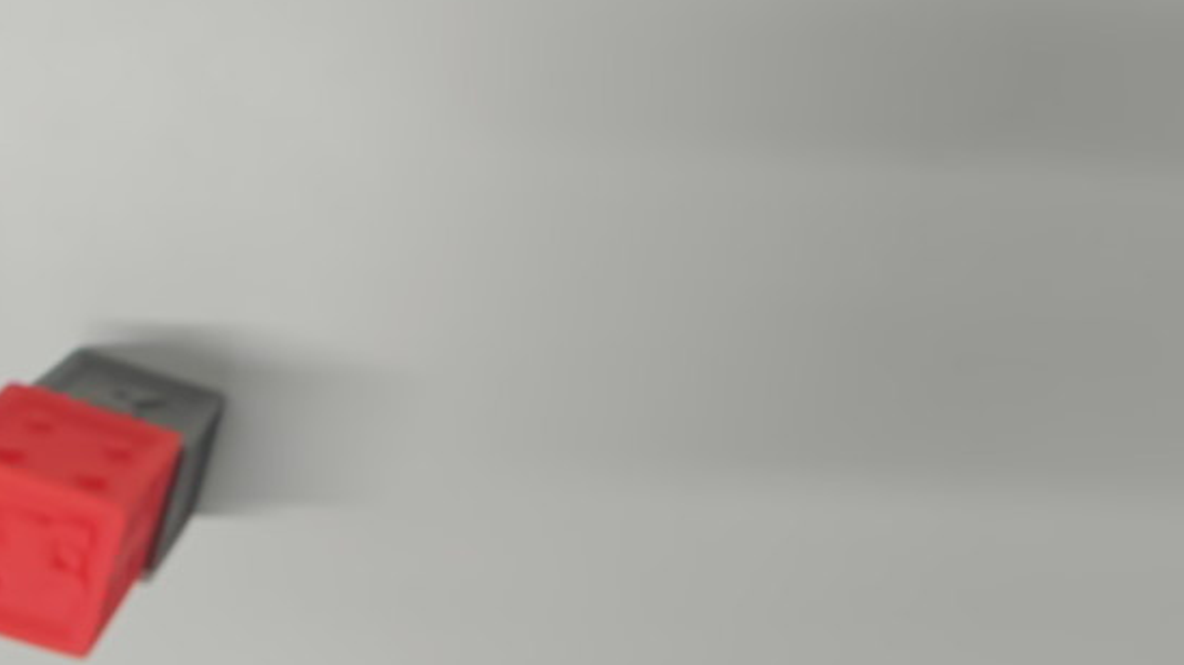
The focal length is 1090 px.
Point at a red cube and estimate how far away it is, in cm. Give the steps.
Location: (44, 493)
Edge pixels: (3, 634), (72, 398)
Apparent span = √((72 - 3)² + (634 - 398)²) = 246 px
Real span ≈ 7.6 cm
Depth = focal length × real span / apparent span = 1090 × 7.6 / 246 = 33.7 cm
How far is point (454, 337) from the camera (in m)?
0.405
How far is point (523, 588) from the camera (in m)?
0.444
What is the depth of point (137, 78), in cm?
37.0
